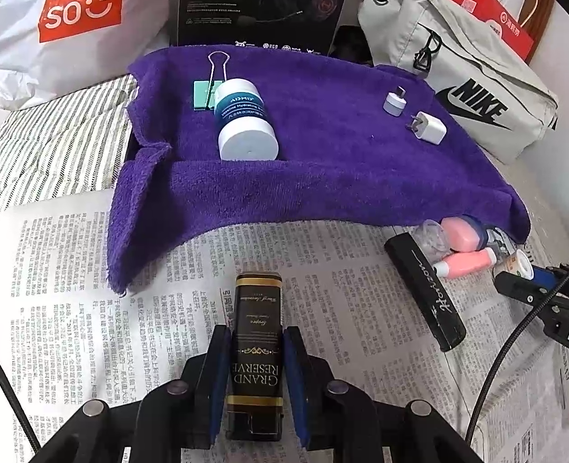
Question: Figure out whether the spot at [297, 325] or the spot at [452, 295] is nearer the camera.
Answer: Between the spot at [452, 295] and the spot at [297, 325], the one closer to the camera is the spot at [297, 325].

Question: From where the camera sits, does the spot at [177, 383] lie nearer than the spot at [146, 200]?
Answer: yep

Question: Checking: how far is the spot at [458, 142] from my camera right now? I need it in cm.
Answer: Along the camera's viewing axis, the spot at [458, 142] is 26.9 centimetres out.

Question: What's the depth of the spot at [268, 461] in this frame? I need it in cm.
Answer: The camera is separated from the spot at [268, 461] by 8.7 centimetres.

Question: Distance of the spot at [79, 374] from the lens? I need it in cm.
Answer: In this image, the depth of the spot at [79, 374] is roughly 8.8 centimetres.

